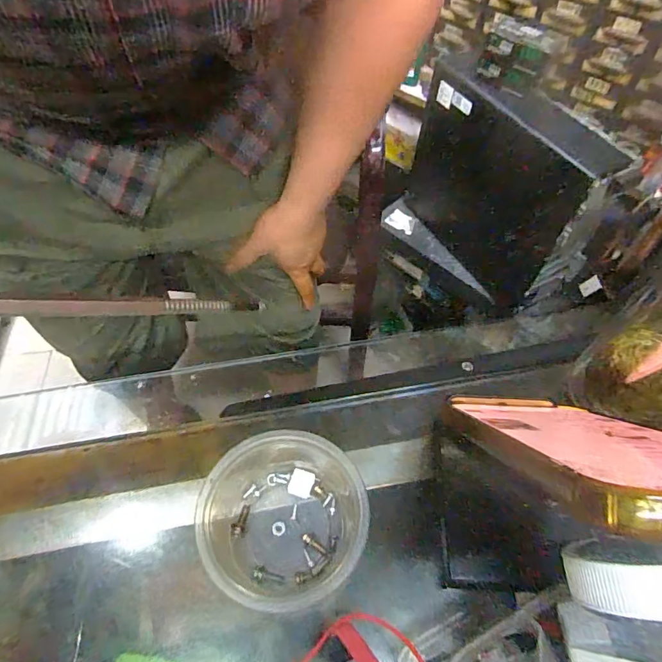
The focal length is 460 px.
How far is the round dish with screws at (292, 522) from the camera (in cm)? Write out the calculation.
Endpoints: (282, 430), (282, 613)
Physical size ≈ 9.1 cm
Size in pixels = 613 − 430 = 183 px
Distance = focal length × physical size / size in pixels = 460 × 9.1 / 183 = 22.9 cm
